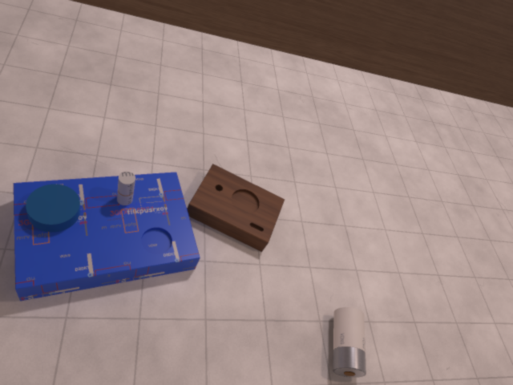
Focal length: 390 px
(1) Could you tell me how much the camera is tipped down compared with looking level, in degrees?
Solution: 50
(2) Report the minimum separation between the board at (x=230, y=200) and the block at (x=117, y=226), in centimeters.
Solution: 0.4
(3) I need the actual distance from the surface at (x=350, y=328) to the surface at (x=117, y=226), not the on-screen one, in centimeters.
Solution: 20.8
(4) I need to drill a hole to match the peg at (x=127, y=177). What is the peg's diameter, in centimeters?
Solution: 1.3
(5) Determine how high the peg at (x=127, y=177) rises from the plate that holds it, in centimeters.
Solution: 3.0
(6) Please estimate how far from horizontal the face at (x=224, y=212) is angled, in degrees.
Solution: 0
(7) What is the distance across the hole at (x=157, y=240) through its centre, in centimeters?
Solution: 2.5
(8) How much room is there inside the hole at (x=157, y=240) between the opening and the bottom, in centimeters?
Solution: 0.4
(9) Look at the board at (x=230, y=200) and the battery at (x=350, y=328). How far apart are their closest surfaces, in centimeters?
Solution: 8.2
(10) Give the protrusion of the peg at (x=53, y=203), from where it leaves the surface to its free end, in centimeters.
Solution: 1.2
